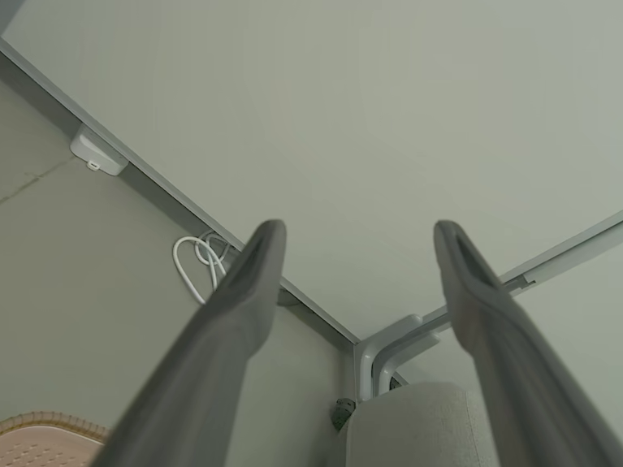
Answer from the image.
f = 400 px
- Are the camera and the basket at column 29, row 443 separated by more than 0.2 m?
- Yes.
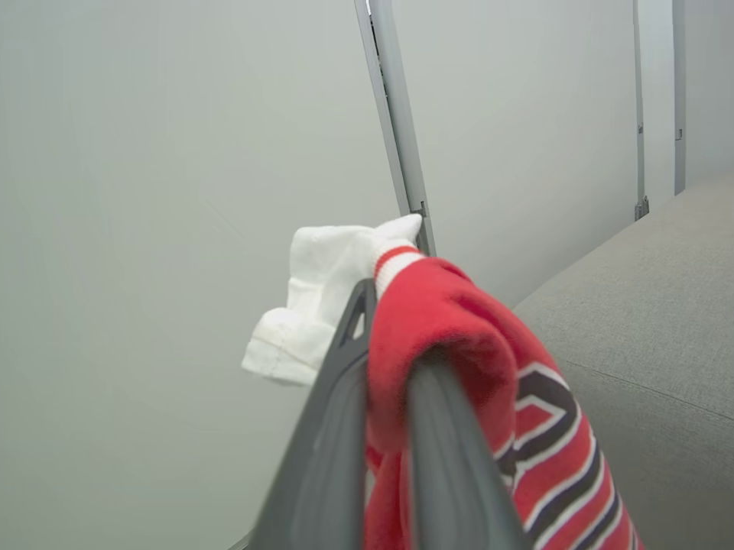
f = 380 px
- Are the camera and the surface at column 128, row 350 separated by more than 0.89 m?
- No.
